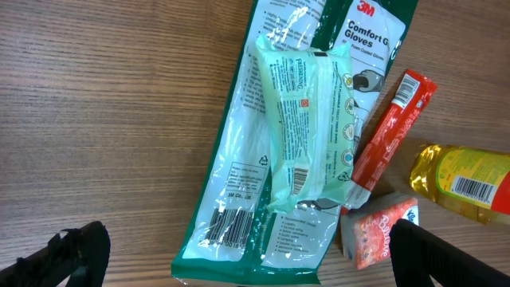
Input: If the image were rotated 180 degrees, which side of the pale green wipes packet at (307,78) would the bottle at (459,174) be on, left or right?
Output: Left.
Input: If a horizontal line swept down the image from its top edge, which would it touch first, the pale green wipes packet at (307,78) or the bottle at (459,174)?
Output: The pale green wipes packet.
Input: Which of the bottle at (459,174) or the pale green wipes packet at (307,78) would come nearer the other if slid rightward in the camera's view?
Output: The pale green wipes packet.
